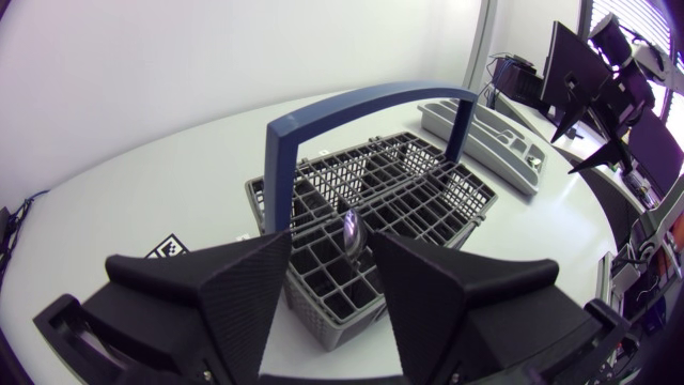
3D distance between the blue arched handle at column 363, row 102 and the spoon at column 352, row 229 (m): 0.075
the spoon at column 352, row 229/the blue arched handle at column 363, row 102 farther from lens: spoon
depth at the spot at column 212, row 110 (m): 0.548
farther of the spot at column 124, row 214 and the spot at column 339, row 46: spot at column 339, row 46
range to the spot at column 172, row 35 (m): 0.377
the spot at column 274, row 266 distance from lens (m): 0.088
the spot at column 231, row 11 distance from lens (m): 0.428
